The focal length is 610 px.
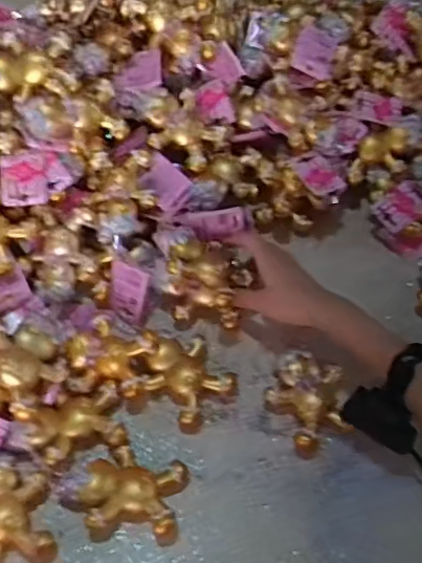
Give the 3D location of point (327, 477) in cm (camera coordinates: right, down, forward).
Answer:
(11.2, 18.9, 57.5)

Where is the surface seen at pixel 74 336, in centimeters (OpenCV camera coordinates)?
(-13.8, 5.6, 62.1)

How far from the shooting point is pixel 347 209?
774 mm

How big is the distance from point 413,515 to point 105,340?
13.40 inches

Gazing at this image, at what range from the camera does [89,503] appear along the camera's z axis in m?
0.54

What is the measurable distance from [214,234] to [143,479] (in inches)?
10.83

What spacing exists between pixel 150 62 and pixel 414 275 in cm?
39.1

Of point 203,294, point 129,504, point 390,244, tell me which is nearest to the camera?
point 129,504

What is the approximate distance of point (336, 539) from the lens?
0.55m

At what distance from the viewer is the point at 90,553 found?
1.773ft

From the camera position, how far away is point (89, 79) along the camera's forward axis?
0.72 meters

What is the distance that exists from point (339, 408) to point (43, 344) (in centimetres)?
29.8

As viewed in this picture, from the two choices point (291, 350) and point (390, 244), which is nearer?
point (291, 350)

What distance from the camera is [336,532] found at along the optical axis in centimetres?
55.4

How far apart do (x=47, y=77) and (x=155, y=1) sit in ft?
0.52

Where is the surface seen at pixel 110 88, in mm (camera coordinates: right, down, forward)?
(-113, -217, 706)

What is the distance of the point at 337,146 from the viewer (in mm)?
737

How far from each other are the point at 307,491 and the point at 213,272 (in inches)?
9.35

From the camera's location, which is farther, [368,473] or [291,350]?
[291,350]

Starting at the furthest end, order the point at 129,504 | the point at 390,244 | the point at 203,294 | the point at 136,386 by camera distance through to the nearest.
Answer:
the point at 390,244 → the point at 203,294 → the point at 136,386 → the point at 129,504

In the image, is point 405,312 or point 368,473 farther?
point 405,312

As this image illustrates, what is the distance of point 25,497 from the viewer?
0.54 meters

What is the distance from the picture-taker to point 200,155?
72.0cm
